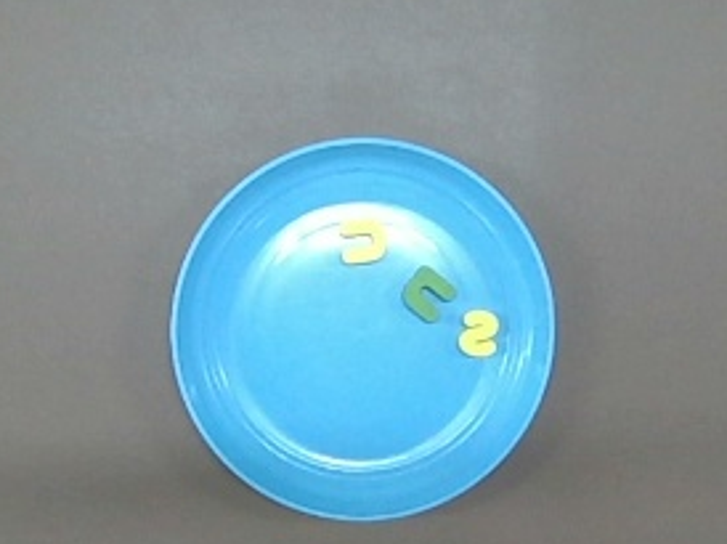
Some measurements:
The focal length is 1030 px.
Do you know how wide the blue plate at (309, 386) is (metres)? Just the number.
0.199
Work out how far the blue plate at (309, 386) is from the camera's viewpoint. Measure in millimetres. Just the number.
549
